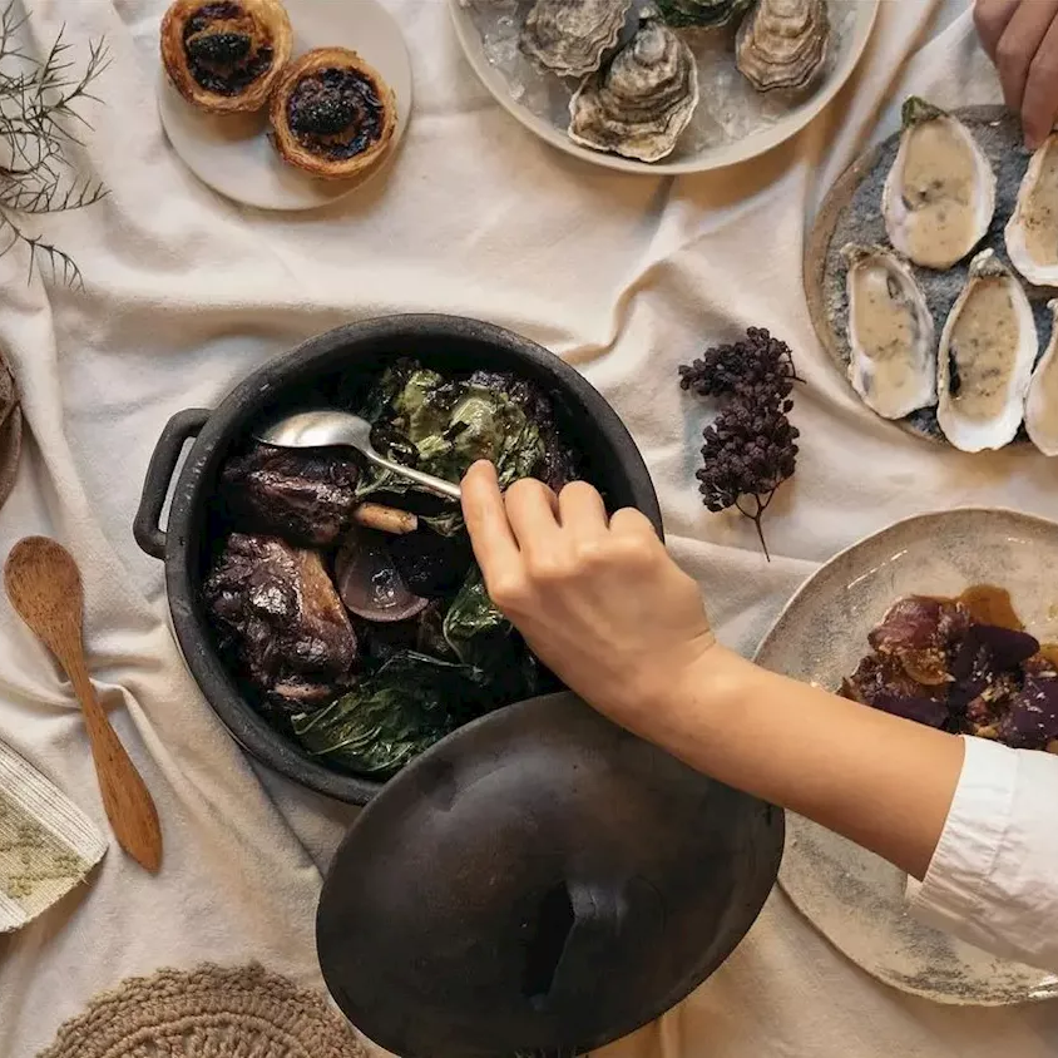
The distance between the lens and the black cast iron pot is 0.974 m.
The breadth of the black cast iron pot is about 0.215 m.
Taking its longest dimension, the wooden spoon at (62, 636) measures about 0.189 m.
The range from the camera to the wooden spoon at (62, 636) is 1.027 m.
